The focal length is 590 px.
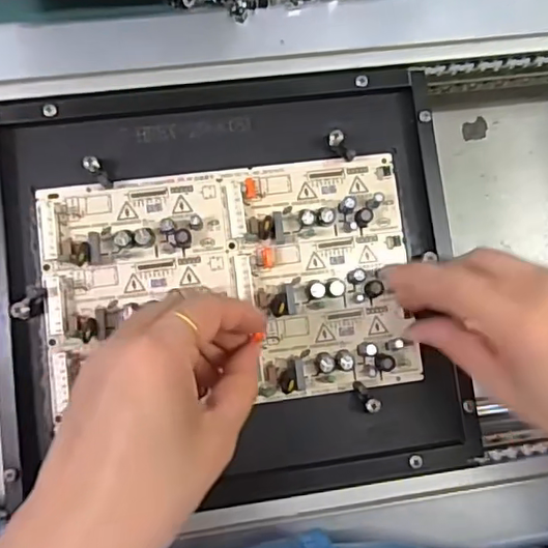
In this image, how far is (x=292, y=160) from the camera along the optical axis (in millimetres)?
355

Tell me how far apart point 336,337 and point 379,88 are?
0.498 ft

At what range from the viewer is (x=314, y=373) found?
1.143 ft

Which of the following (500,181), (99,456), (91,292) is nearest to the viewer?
(99,456)

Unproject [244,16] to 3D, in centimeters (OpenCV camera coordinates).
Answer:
(-1.7, -15.4, 34.5)

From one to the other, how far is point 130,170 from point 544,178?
32.5 cm

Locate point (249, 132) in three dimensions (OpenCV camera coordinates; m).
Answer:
(-0.015, -0.086, 0.355)

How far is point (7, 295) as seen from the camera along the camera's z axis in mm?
336

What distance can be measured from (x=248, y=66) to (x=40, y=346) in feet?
0.663

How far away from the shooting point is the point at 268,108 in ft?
1.164

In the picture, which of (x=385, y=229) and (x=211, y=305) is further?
(x=385, y=229)

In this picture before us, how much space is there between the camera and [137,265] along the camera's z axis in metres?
0.348

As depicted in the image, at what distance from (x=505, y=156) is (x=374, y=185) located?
0.572 feet

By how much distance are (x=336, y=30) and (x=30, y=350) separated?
25.8 cm

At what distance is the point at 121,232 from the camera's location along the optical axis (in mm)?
341

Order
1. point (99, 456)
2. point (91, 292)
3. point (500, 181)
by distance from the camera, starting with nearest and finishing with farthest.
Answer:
1. point (99, 456)
2. point (91, 292)
3. point (500, 181)

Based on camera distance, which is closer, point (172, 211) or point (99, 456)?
point (99, 456)

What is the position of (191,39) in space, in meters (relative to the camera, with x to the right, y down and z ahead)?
(-0.050, -0.142, 0.351)

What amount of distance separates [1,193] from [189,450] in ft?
0.634

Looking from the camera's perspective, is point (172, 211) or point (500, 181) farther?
point (500, 181)

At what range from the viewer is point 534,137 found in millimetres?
467

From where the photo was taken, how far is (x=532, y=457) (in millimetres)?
351

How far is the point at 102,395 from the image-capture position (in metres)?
0.236
